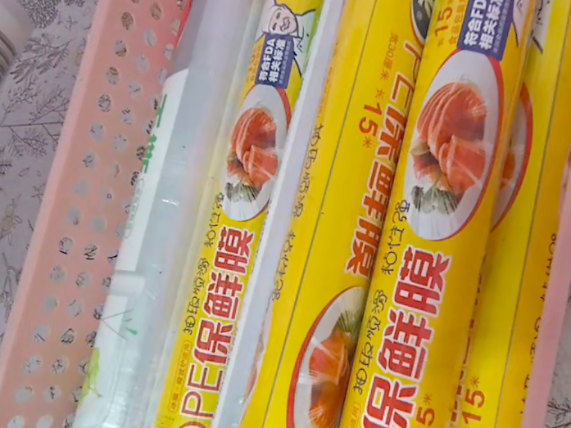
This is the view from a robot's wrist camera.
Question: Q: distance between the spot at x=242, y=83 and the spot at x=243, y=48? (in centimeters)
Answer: 1.8 centimetres

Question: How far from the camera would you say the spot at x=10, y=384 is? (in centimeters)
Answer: 29.8 centimetres

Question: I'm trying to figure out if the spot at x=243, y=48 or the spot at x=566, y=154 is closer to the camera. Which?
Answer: The spot at x=566, y=154

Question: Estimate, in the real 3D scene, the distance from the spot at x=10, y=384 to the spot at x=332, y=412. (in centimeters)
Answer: 17.9 centimetres

